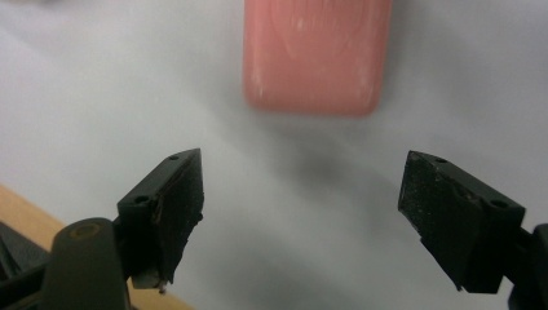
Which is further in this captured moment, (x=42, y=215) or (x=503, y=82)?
(x=42, y=215)

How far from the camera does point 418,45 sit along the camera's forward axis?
4.85 inches

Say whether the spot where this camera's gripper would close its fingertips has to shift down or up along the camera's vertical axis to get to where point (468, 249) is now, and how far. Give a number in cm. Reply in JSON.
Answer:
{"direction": "down", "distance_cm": 1.7}

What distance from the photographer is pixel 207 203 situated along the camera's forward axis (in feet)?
0.50

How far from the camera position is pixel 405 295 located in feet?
0.51

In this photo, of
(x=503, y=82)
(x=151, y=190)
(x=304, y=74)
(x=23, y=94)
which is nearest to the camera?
(x=151, y=190)

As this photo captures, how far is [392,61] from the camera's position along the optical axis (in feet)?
0.41

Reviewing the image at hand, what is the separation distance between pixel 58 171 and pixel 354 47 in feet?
0.54

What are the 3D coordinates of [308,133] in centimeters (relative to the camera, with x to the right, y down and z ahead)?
(1.7, -1.0, 13.7)

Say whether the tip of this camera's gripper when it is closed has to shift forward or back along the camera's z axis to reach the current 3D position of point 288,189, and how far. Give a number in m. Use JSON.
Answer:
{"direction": "forward", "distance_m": 0.033}

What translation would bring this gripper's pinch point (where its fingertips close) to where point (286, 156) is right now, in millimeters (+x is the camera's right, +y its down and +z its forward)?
(-2, -5, 29)

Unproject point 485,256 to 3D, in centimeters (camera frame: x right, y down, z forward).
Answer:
(5.0, 2.4, 6.6)

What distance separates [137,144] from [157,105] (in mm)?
24

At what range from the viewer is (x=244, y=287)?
163mm

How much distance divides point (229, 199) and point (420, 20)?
0.12 meters

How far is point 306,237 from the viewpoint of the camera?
15.1 centimetres

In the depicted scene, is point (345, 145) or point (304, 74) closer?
point (304, 74)

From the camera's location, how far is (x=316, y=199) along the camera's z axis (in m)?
0.14

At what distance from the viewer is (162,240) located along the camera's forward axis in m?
0.07

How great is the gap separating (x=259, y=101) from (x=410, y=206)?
66 mm

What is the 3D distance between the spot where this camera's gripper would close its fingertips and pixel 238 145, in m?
0.04

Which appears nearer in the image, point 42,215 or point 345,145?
point 345,145

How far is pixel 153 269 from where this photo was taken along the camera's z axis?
0.07 metres

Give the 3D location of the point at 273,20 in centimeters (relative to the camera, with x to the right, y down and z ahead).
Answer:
(0.0, -4.7, 9.9)

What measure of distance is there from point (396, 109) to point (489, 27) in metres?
0.05

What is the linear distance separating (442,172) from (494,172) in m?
0.08

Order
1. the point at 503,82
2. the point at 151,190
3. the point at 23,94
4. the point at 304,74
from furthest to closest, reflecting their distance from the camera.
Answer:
1. the point at 23,94
2. the point at 503,82
3. the point at 304,74
4. the point at 151,190
